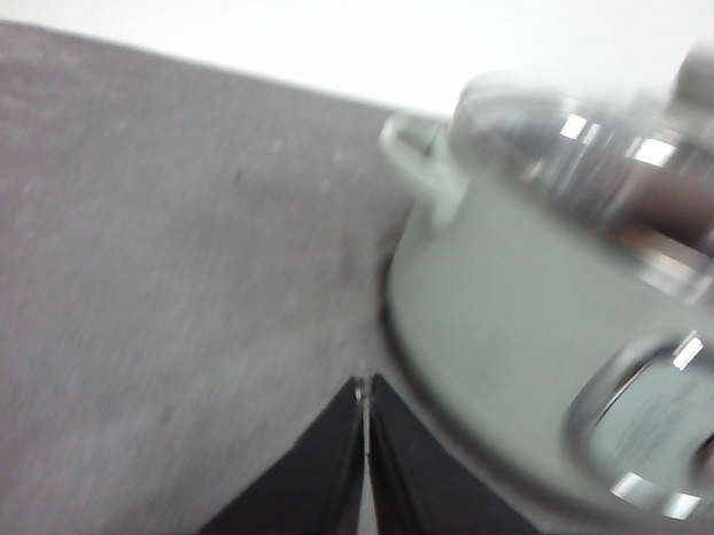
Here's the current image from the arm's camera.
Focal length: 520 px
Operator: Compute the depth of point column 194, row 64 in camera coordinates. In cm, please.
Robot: about 66.6 cm
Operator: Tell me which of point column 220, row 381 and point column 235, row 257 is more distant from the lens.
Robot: point column 235, row 257
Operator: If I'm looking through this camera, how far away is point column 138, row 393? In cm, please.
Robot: about 25.8 cm
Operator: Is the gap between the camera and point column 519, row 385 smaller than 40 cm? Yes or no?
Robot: yes
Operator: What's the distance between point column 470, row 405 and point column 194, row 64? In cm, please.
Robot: about 58.3 cm
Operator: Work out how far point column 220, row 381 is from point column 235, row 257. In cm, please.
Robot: about 11.2 cm
